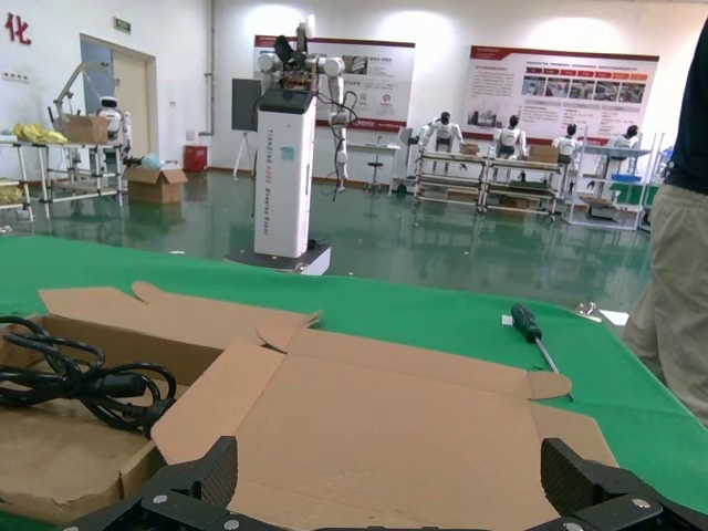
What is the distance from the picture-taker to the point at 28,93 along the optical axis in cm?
487.8

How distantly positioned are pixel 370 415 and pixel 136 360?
0.882 ft

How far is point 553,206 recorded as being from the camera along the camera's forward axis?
5.922 m

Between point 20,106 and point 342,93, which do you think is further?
point 20,106

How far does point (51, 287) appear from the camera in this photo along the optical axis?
0.676m

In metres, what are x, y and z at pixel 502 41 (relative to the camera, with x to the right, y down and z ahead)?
(2.083, -3.225, 6.115)

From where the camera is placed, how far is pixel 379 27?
6386 mm

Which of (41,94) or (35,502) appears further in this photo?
(41,94)

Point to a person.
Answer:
(682,266)

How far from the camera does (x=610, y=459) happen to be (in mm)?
334

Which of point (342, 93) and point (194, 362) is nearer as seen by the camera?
point (194, 362)

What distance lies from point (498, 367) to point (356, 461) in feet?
0.625

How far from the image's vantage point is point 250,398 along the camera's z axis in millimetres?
356

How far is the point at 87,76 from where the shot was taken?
5.338 m

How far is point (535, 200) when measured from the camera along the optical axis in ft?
19.955

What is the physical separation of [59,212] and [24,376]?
4994mm

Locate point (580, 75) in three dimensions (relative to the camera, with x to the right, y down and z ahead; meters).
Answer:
(3.133, -2.692, 6.006)

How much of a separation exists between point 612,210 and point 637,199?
0.320 metres
